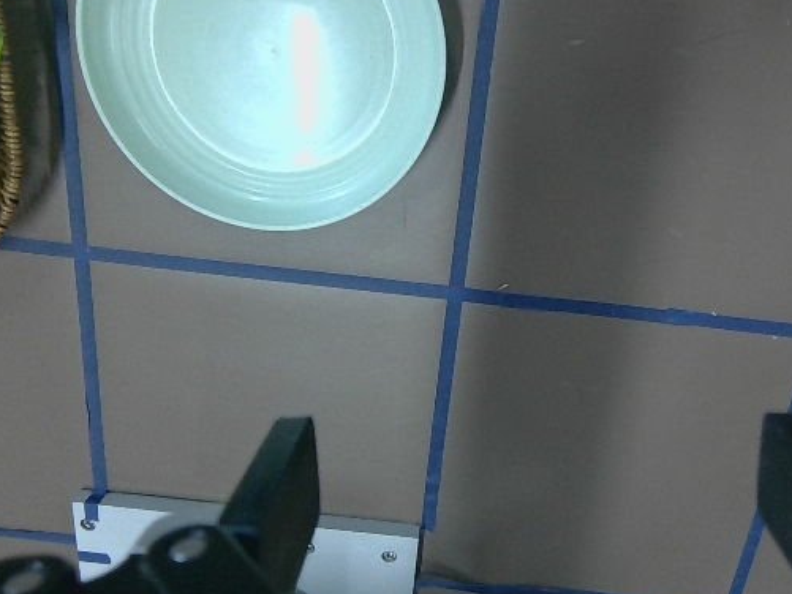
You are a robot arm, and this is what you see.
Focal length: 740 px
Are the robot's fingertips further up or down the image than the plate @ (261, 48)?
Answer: down
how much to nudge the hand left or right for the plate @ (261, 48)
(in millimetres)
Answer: left by 141
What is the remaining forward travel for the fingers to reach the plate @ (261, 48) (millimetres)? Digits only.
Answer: 273
